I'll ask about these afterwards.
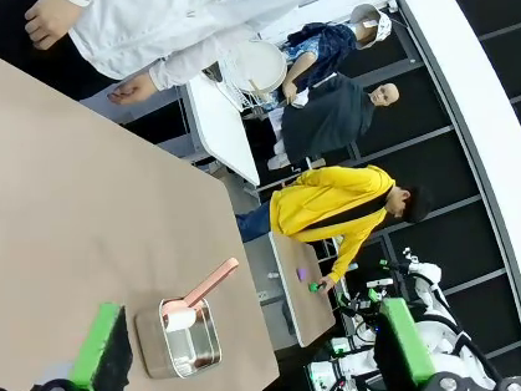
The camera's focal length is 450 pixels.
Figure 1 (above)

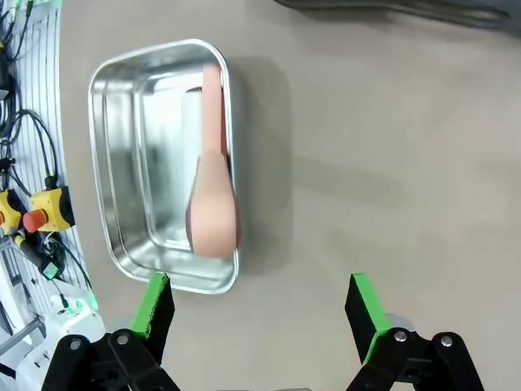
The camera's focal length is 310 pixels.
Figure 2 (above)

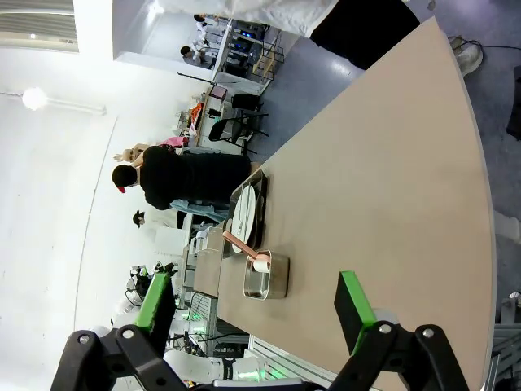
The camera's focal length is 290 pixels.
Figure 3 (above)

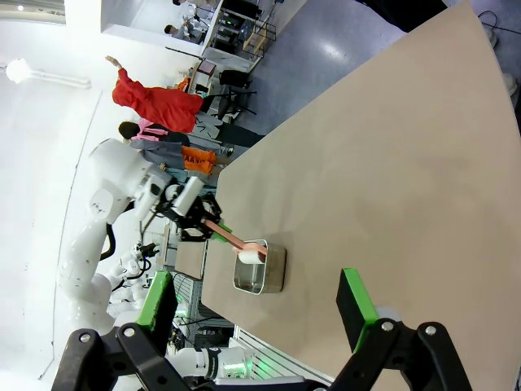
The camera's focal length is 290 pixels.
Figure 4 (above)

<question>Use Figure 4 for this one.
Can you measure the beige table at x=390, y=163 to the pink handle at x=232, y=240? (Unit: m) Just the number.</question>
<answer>0.39</answer>
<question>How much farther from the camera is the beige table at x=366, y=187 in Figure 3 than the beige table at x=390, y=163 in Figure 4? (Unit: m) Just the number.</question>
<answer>0.07</answer>
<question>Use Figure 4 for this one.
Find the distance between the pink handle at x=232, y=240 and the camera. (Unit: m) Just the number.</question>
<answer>0.67</answer>
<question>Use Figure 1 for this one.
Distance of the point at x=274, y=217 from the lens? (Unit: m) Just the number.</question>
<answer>2.40</answer>
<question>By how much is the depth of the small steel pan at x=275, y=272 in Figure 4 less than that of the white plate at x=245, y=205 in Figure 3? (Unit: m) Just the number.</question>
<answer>0.47</answer>
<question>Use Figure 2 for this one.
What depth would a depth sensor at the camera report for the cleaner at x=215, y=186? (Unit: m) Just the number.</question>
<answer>0.18</answer>
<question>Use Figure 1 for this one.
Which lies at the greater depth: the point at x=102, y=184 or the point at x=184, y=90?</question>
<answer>point at x=184, y=90</answer>
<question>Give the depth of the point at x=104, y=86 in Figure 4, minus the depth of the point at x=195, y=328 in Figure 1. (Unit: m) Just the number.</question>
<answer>3.66</answer>
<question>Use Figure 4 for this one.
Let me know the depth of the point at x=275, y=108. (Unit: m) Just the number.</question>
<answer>3.06</answer>
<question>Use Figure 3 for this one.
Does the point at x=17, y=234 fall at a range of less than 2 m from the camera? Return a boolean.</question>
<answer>false</answer>
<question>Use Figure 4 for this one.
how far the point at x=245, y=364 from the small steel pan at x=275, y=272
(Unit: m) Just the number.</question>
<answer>0.58</answer>
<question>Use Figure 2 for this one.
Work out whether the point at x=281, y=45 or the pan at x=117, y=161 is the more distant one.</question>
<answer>pan at x=117, y=161</answer>
